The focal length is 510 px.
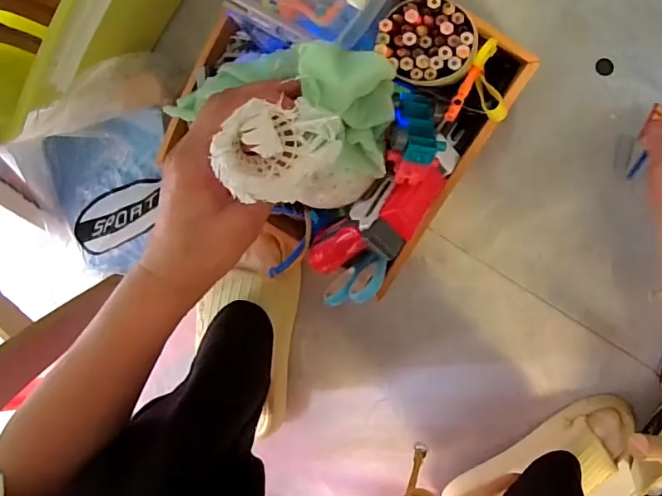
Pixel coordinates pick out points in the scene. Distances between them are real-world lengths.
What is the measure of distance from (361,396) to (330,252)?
23.3 cm

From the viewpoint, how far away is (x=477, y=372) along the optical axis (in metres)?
0.502

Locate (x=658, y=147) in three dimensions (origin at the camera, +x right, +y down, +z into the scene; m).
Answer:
(0.228, -0.076, 0.304)

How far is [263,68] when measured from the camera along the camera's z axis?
1.026ft

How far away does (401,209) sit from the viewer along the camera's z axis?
333 mm

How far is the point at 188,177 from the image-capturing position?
0.271 metres

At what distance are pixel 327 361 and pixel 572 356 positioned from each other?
0.259 meters

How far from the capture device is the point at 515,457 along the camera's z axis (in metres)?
0.504

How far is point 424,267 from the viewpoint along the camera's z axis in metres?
0.474

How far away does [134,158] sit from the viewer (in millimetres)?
455

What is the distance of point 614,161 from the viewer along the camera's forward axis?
398 mm

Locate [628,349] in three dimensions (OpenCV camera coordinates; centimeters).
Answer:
(29.9, 10.5, 44.9)

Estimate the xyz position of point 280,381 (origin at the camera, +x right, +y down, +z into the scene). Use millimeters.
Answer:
(-57, 137, 527)

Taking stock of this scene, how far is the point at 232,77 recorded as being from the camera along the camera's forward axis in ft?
1.058
